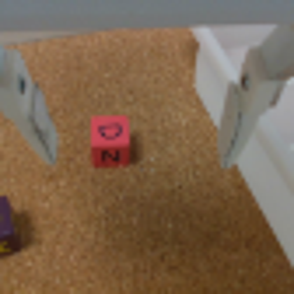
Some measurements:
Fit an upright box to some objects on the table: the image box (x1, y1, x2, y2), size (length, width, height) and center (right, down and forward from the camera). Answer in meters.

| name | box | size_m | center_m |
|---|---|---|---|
| red letter cube | [91, 116, 130, 168] | [0.036, 0.036, 0.036] | [-0.035, -0.003, 0.355] |

